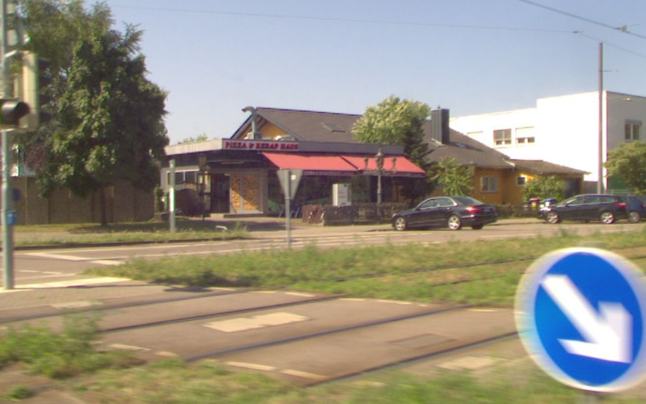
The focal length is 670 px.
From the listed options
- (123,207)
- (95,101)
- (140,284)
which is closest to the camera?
(140,284)

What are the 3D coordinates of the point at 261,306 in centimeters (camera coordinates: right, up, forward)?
(-84, -136, 914)

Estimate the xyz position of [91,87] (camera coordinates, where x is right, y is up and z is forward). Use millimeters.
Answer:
(-9583, 4538, 27432)

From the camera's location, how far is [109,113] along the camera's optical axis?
26.9m

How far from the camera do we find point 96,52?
27.8 meters

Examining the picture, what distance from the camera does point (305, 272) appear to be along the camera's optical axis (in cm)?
1246

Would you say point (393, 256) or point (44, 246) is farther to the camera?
point (44, 246)

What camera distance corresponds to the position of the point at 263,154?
34.9 meters

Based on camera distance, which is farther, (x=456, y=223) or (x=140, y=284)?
(x=456, y=223)

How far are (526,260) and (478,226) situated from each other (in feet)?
46.5

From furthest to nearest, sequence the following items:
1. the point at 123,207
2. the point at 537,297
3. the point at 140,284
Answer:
1. the point at 123,207
2. the point at 140,284
3. the point at 537,297

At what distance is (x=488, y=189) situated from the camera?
51.6 m

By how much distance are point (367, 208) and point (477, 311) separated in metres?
25.1

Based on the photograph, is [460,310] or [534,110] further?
[534,110]

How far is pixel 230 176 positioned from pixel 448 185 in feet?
46.2

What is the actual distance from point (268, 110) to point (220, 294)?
1558 inches

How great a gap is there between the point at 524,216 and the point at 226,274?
107 ft

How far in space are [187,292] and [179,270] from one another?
1579 millimetres

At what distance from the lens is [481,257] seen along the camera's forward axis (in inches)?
615

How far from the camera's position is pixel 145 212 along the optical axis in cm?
3376

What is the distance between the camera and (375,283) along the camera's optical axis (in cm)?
1139

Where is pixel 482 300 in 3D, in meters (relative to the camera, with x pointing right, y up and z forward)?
(2.28, -1.35, 9.81)

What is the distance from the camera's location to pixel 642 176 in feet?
137
